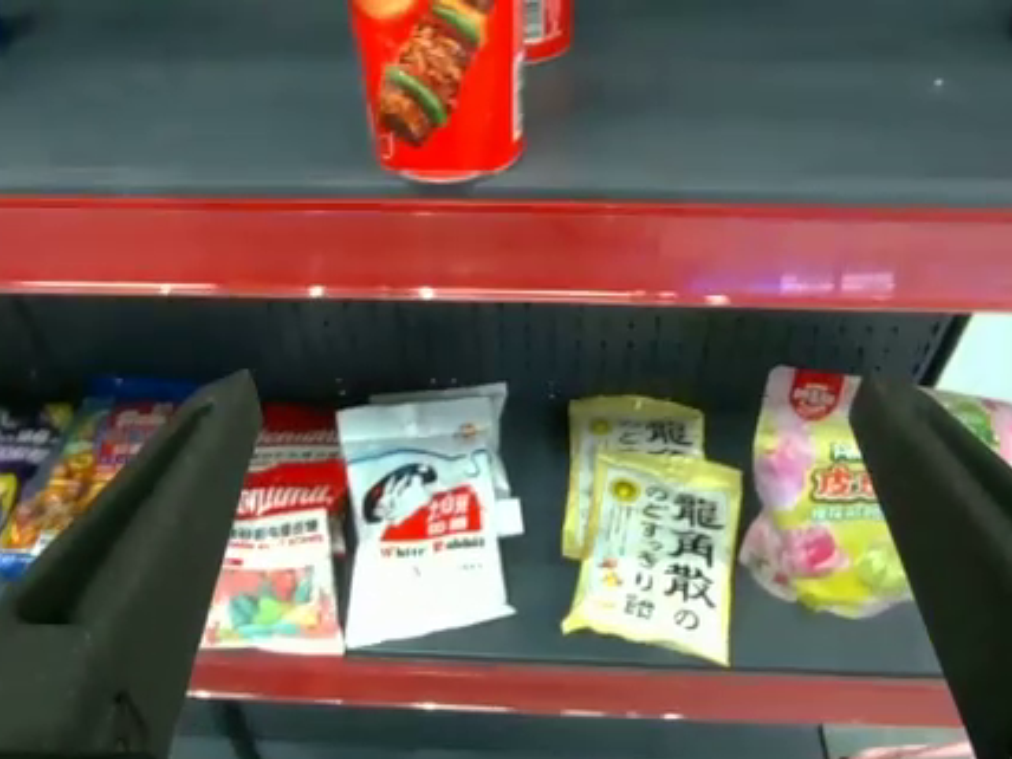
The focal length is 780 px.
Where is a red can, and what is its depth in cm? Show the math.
Location: (438, 46)
Edge pixels: (367, 91), (519, 91)
Span in pixels = 519 - 367 = 152 px
Physical span: about 5.9 cm
Depth = focal length * physical span / span in pixels = 780 * 5.9 / 152 = 30.3 cm
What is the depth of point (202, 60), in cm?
43.2
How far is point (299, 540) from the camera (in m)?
0.667
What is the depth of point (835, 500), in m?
0.586
